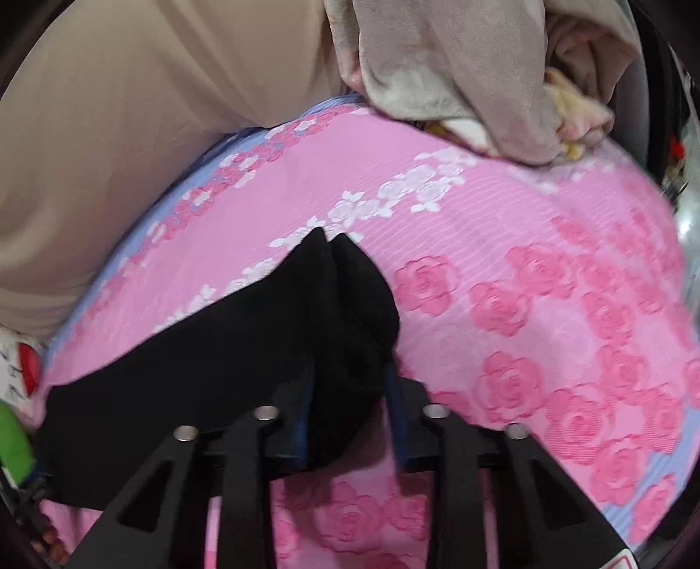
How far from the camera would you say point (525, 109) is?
17.4cm
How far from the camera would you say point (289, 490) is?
9.9cm
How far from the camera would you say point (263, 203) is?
26.3cm
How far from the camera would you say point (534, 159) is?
21.1cm
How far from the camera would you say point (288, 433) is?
7.1cm
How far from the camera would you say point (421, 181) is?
18.8cm
